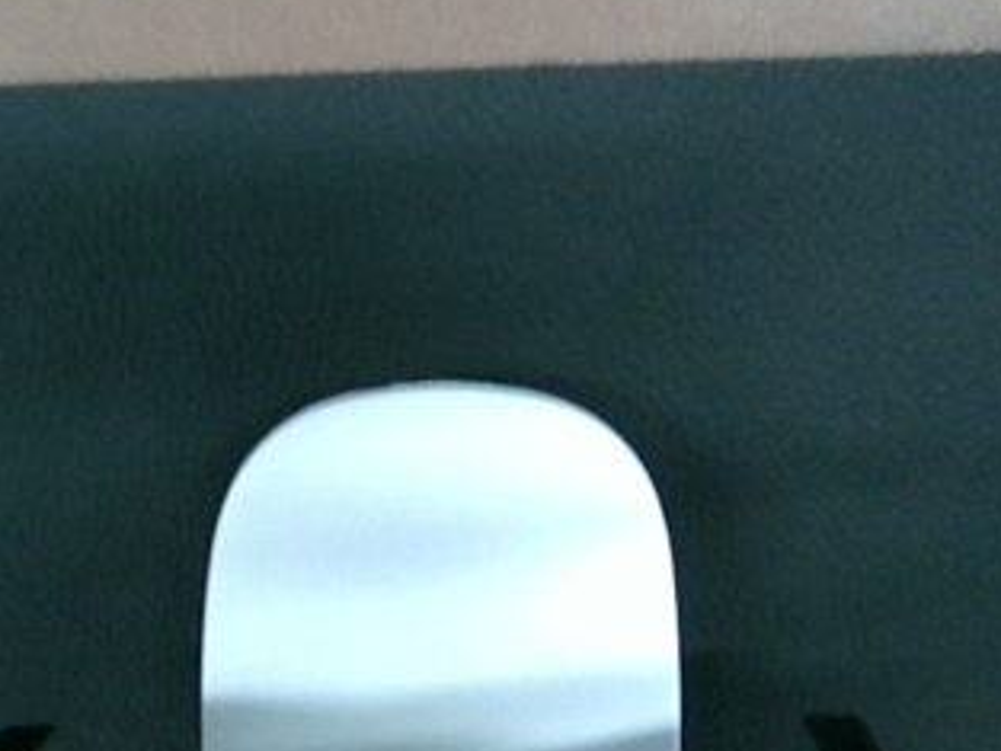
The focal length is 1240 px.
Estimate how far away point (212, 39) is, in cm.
15.0
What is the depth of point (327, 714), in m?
0.155
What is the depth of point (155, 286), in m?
0.156
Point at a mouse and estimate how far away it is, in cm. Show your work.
Position in the image: (439, 675)
Opposite edges: (203, 706), (679, 706)
Span in the image = 679 - 203 = 476 px
Real span ≈ 6.0 cm
Distance from the camera = focal length × real span / span in the image = 1240 × 6.0 / 476 = 15.6 cm
